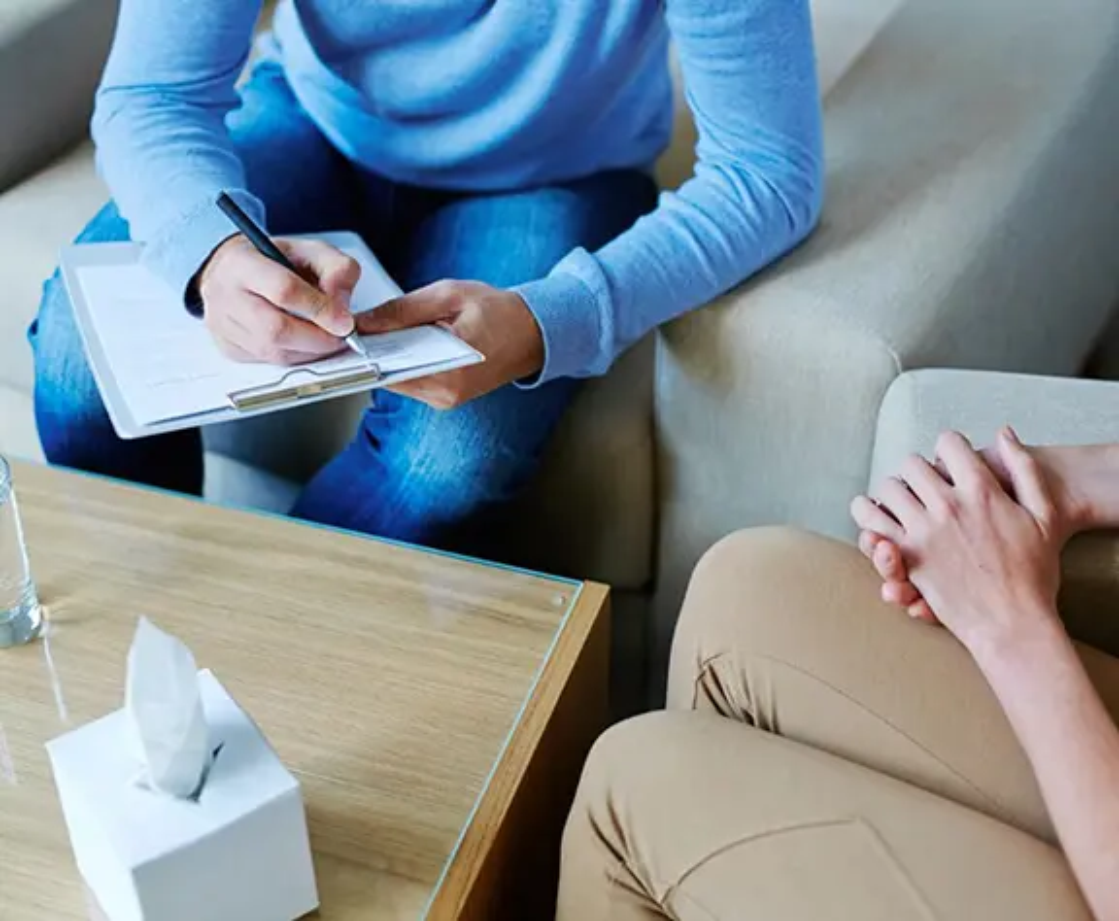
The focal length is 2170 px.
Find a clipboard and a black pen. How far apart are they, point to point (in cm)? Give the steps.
Clipboard: at (263, 379), depth ≈ 148.8 cm
Black pen: at (274, 255), depth ≈ 154.5 cm
Gap in the image plane ≈ 9.1 cm
Depth gap = 154.5 − 148.8 = 5.7 cm
Distance = √(gap in the image plane² + depth gap²) = √(9.1² + 5.7²) = 10.7 cm
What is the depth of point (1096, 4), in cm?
197.3
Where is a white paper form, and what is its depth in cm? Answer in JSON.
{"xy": [193, 360], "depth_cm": 152.4}
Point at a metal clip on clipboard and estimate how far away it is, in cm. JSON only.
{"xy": [302, 387], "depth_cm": 147.4}
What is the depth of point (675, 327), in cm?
165.5
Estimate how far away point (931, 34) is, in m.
1.952
